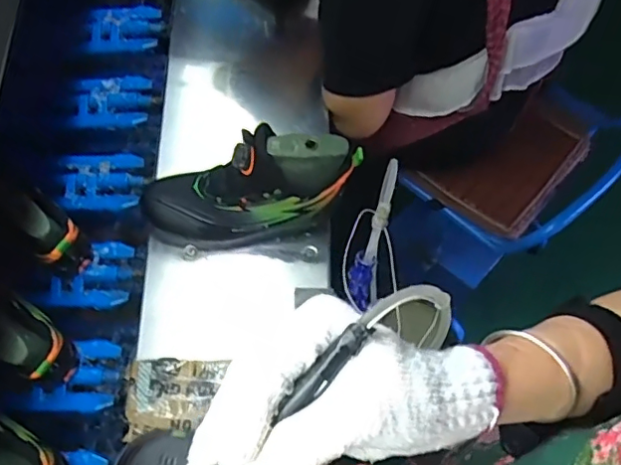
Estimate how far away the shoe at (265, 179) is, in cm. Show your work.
Opposite edges: (164, 242), (348, 141)
Physical size parallel to the image plane ≈ 25.3 cm
Apparent size = √((348 - 164)² + (242 - 141)²) = 210 px
Focal length ≈ 550 px
Distance = focal length · physical size / apparent size = 550 · 25.3 / 210 = 66.3 cm
